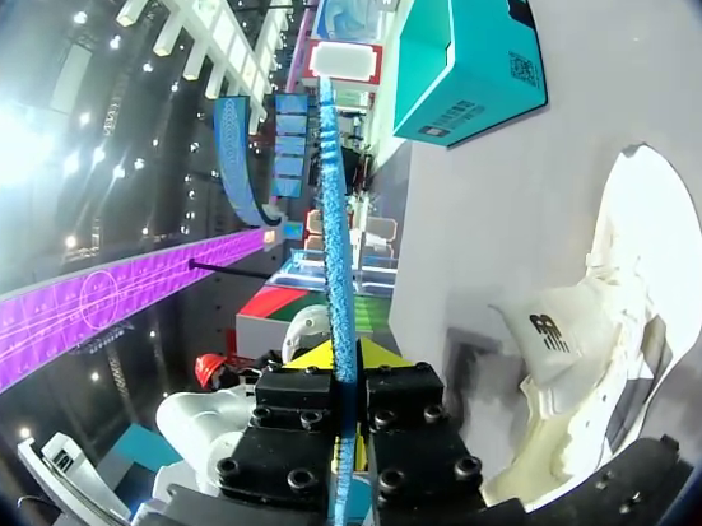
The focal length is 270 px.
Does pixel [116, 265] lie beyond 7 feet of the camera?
yes
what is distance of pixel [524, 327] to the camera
0.3 feet
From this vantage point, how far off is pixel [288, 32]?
20.1 feet
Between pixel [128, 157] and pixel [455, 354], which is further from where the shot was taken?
pixel [128, 157]
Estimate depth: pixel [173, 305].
21.2 feet
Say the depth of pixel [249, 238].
25.4 feet
